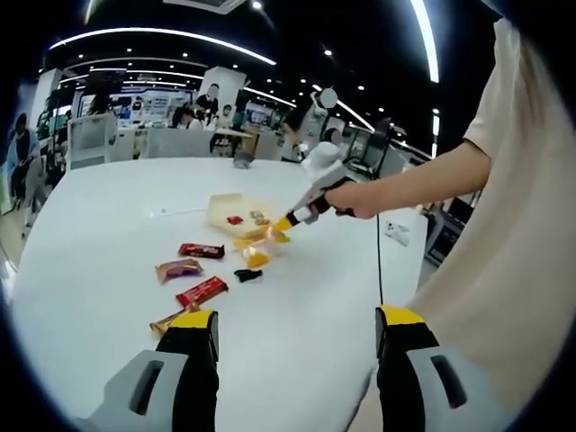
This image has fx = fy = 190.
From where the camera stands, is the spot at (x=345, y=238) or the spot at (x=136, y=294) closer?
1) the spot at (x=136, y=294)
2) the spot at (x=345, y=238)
1
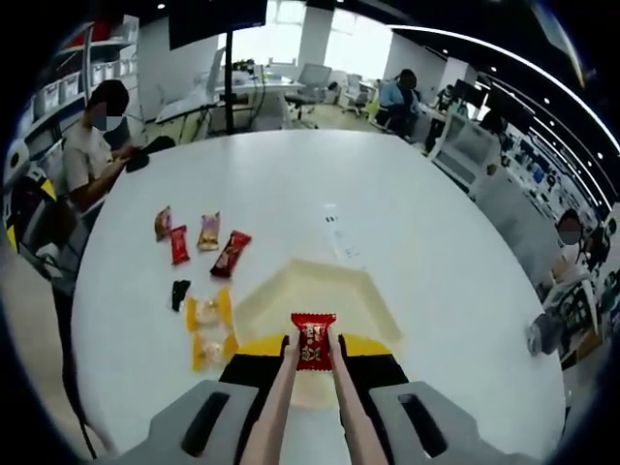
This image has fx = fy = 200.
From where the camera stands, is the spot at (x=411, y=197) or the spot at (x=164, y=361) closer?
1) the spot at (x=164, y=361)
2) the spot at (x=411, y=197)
1
